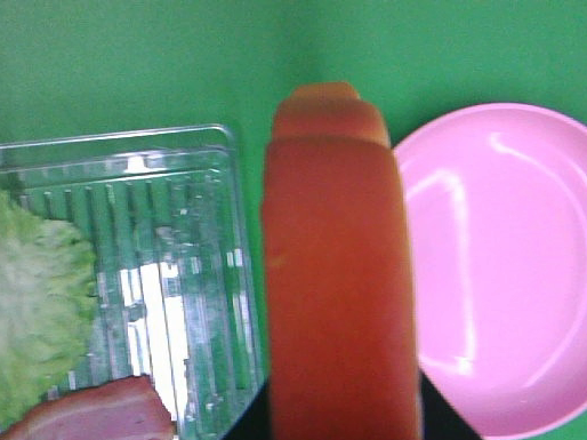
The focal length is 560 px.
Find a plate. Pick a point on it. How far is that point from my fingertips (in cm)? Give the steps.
Where the fingertips would meet: at (342, 397), depth ~ 12.1 cm
Plate: at (533, 242), depth ~ 38.0 cm
Ahead = object depth - fingertip depth = 38.0 - 12.1 = 25.9 cm
Right of the fingertips ~ 12.8 cm
Down from the fingertips ~ -3.6 cm
Straight-line distance = sqrt(ahead**2 + right**2 + down**2) = sqrt(25.9**2 + 12.8**2 + (-3.6)**2) = 29.1 cm
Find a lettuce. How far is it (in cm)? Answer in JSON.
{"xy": [37, 260], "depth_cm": 31.5}
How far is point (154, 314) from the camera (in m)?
0.336
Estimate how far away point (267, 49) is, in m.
0.344
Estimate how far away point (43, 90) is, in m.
0.321
